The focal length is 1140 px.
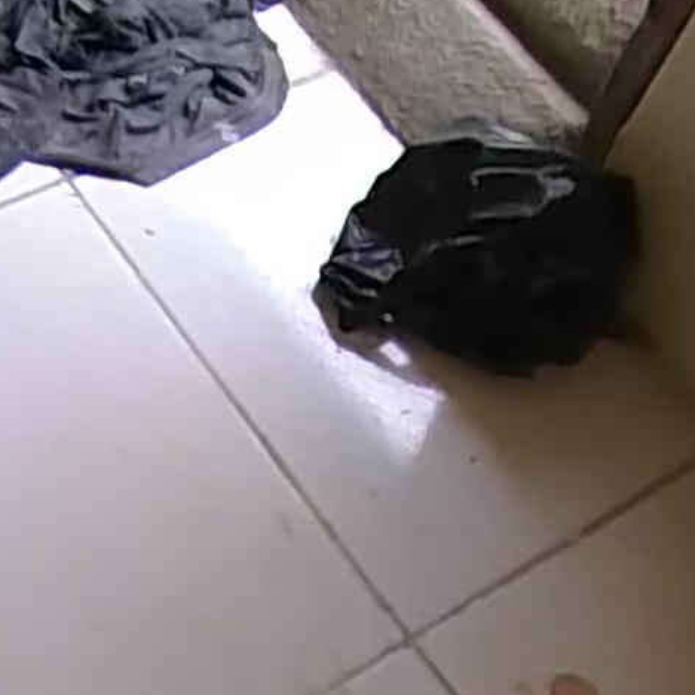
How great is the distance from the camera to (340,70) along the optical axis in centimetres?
89.2

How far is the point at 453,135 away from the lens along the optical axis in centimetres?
80.5

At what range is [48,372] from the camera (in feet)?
2.353

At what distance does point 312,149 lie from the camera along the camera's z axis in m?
0.911

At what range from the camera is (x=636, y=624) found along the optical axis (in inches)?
27.28

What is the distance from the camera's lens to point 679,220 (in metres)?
0.783

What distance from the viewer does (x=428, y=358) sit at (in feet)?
2.552

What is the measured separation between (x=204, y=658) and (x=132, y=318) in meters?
0.237

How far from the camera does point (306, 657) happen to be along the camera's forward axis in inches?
25.09

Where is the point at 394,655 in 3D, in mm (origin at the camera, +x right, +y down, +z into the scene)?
(25, 175, 649)

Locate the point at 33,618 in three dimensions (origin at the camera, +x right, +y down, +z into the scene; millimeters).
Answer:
(-180, 156, 626)

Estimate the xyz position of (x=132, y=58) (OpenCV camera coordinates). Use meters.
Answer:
(-0.159, -0.212, 0.836)

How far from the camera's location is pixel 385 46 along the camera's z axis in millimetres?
890

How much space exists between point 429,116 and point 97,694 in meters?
0.498

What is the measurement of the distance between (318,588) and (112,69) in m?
0.414

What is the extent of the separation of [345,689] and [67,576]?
173 mm
